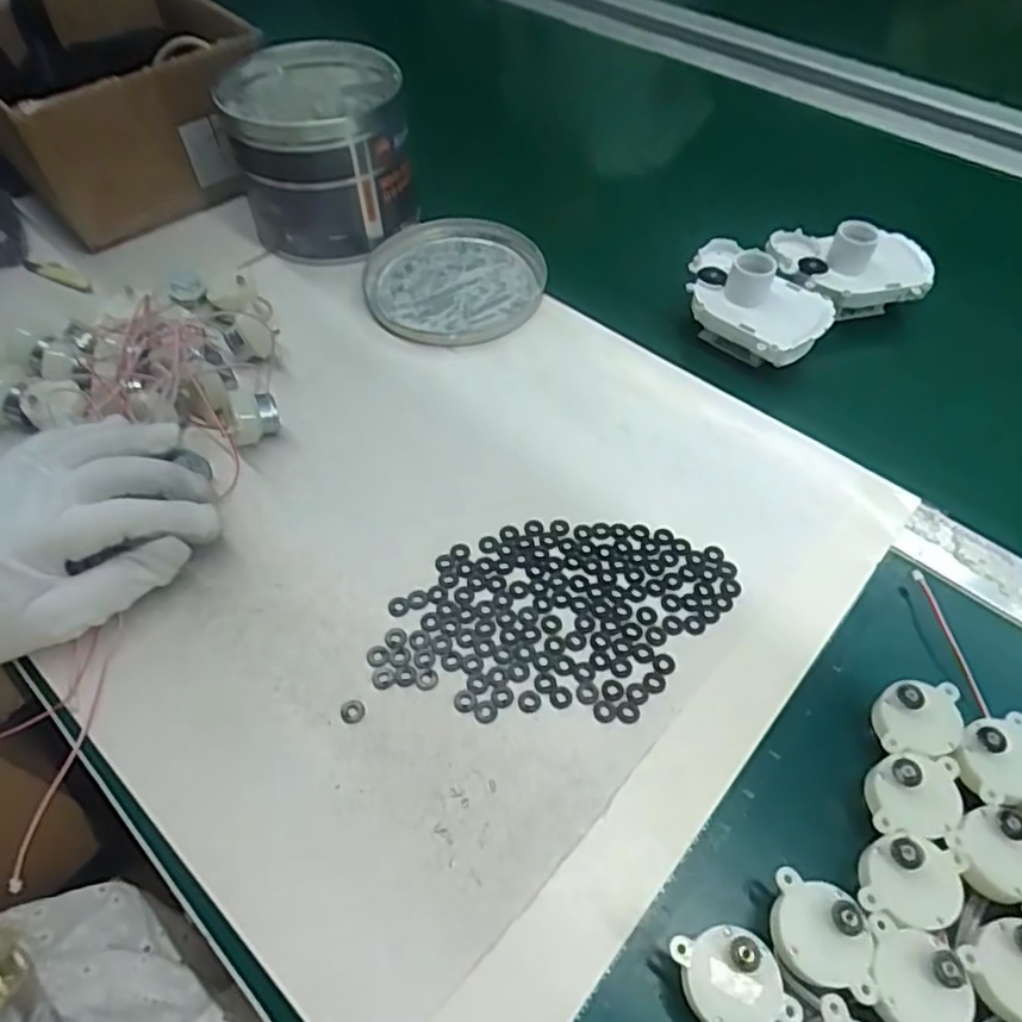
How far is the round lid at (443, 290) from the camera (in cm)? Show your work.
Opposite edges: (362, 279), (547, 279)
Physical size: about 13.6 cm
Size in the image = 547 - 362 = 185 px
Focal length: about 680 px
Depth = focal length * physical size / size in the image = 680 * 13.6 / 185 = 50.0 cm
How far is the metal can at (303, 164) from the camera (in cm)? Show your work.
Opposite edges: (314, 40), (314, 261)
Physical size: about 17.0 cm
Size in the image = 261 - 40 = 221 px
Depth = focal length * physical size / size in the image = 680 * 17.0 / 221 = 52.3 cm
